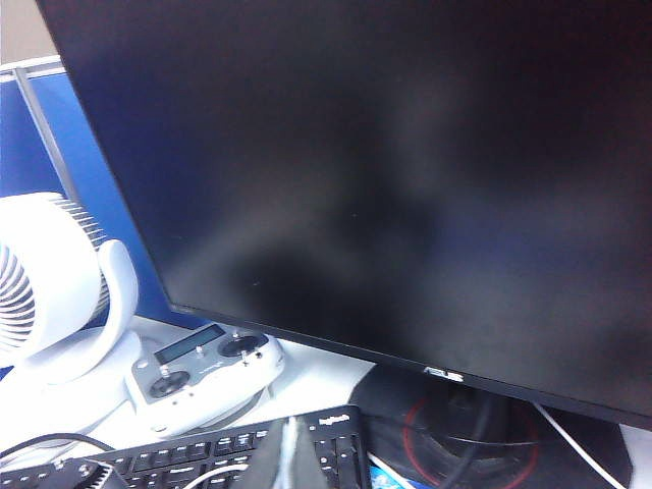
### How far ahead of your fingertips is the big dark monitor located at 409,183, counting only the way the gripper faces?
Approx. 7.7 in.

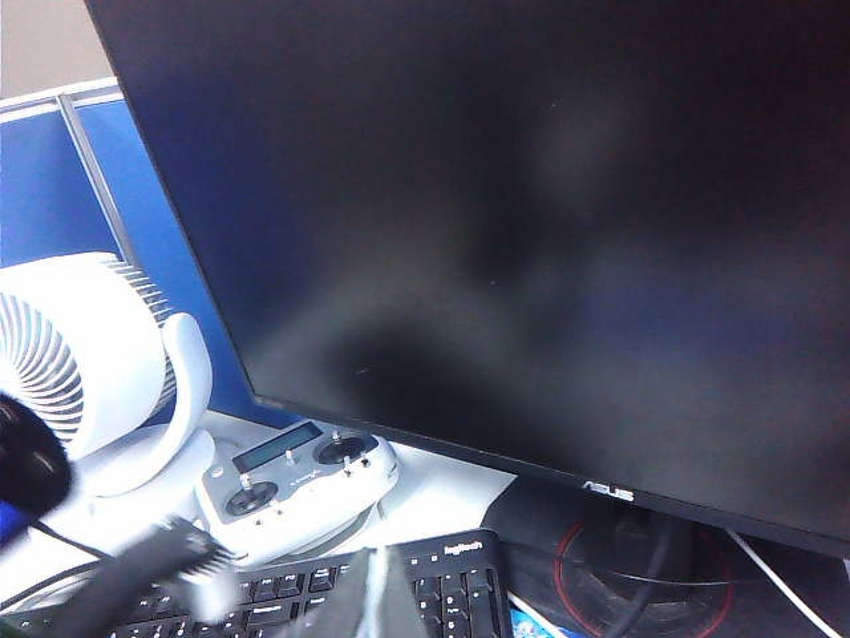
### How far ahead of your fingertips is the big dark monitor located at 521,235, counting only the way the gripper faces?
Approx. 8.1 in.

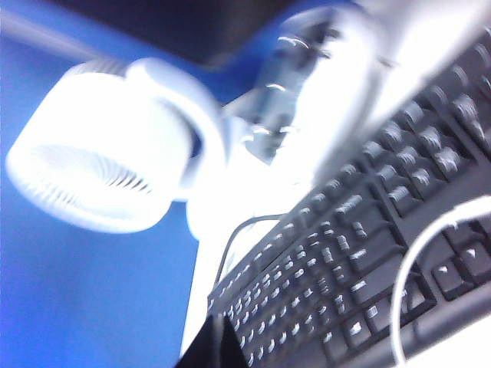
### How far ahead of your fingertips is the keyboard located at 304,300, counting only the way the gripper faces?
Approx. 5.5 in.

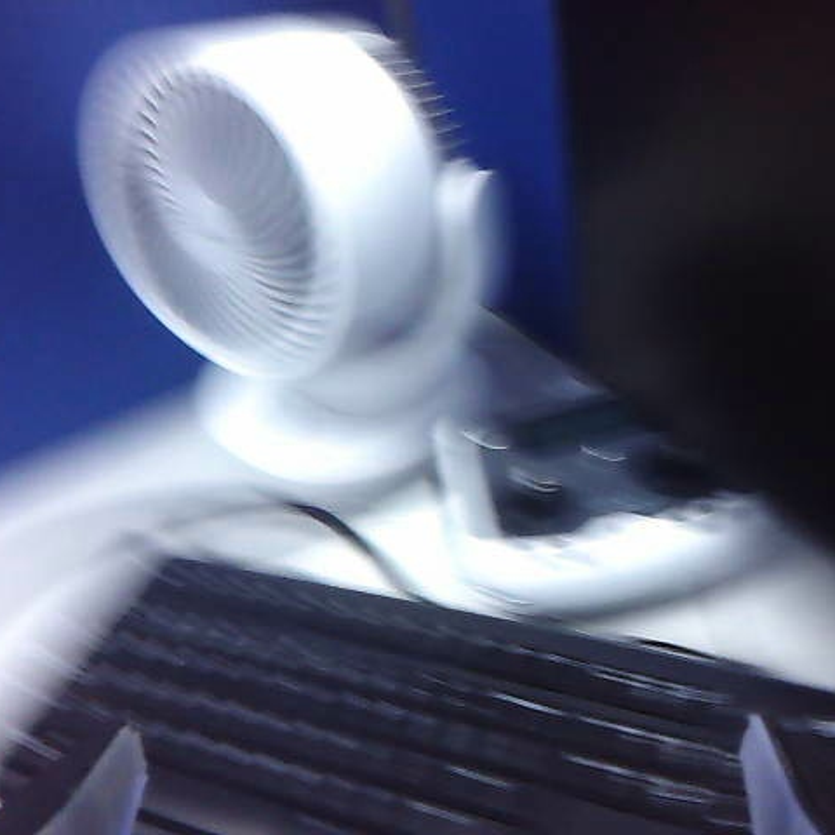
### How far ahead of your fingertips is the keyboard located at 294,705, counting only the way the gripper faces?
Approx. 7.7 in.

